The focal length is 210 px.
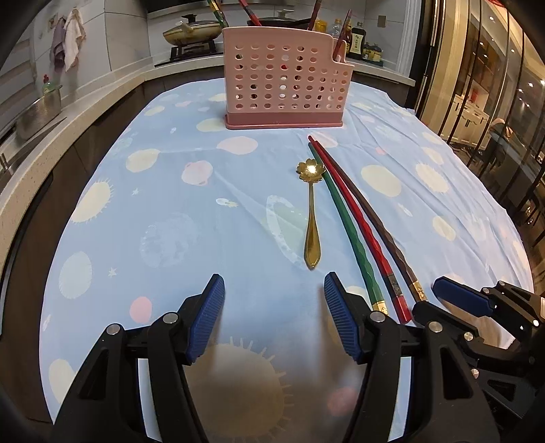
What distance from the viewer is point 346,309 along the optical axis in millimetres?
84

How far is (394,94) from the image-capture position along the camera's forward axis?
2.750 ft

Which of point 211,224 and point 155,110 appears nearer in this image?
point 211,224

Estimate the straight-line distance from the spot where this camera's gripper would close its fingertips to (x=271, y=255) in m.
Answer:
0.020

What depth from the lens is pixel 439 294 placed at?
0.403ft

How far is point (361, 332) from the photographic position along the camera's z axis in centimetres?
6.8

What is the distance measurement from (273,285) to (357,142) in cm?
23.7

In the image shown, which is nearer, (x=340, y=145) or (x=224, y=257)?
(x=224, y=257)

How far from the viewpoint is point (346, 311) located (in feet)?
0.274

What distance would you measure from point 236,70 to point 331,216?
0.209m

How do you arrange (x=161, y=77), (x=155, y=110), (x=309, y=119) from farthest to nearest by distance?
(x=161, y=77) → (x=155, y=110) → (x=309, y=119)

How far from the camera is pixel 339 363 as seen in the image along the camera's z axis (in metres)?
0.100

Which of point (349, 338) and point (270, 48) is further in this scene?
point (270, 48)

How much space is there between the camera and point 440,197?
0.206 m

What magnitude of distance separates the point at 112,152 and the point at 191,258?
0.806 feet

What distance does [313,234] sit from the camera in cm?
16.1

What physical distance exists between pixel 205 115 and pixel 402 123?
405mm

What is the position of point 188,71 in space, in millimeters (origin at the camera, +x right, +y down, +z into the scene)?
(-326, -581, 613)

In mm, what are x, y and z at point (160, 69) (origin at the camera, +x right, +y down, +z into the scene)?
(-434, -584, 560)

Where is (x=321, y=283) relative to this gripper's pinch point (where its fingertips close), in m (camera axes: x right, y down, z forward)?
(0.033, 0.007, 0.005)

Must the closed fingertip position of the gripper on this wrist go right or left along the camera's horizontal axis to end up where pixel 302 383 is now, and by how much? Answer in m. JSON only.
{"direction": "right", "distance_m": 0.017}

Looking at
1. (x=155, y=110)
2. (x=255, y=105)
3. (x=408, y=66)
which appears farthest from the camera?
(x=408, y=66)

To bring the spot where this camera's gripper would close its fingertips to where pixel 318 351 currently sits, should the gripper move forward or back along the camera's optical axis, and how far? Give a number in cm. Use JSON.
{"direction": "back", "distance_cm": 2.5}

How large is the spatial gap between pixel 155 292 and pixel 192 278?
0.099ft

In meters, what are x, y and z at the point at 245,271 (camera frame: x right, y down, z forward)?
(-0.019, 0.034, 0.139)

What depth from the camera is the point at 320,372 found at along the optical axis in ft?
0.317

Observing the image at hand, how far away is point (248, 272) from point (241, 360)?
59mm
